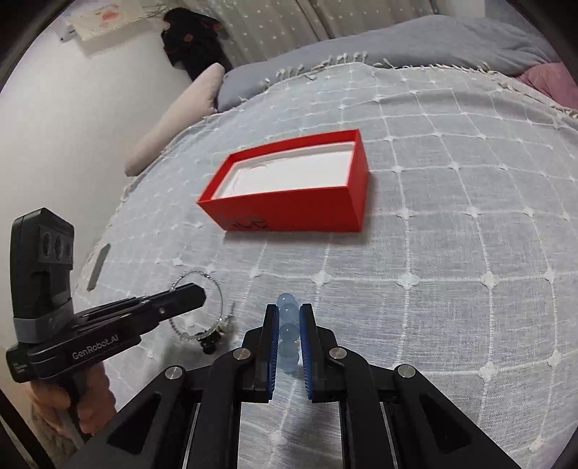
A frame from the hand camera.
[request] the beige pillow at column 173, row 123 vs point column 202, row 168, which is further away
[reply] The beige pillow at column 173, row 123, I'd say.
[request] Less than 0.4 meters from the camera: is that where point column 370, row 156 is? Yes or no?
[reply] Yes.
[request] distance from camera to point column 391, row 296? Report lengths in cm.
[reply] Depth: 15.5 centimeters.
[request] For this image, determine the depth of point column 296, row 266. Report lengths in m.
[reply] Roughly 0.210 meters from the viewpoint.
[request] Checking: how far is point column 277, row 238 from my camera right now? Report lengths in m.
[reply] That's 0.240 meters.
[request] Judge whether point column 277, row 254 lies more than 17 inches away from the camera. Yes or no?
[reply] No.
